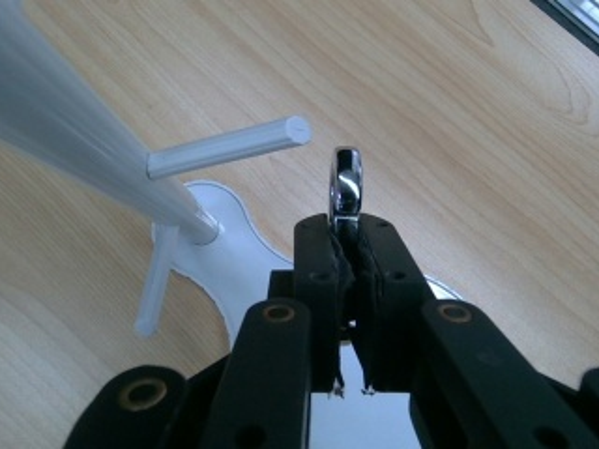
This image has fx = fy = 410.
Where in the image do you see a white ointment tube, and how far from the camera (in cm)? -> No white ointment tube visible
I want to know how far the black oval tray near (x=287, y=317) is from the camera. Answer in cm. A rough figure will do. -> Black oval tray not found
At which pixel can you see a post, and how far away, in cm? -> (x=51, y=113), 7 centimetres
